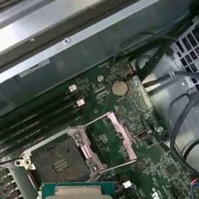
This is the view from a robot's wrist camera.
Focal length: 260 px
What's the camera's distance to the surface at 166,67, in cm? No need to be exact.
37 cm
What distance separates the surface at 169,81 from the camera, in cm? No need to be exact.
37 cm
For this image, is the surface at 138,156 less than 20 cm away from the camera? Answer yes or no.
no
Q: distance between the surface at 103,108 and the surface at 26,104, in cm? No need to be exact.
10 cm
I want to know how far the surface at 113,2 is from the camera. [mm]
197 mm
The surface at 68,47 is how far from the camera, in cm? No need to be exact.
19 cm
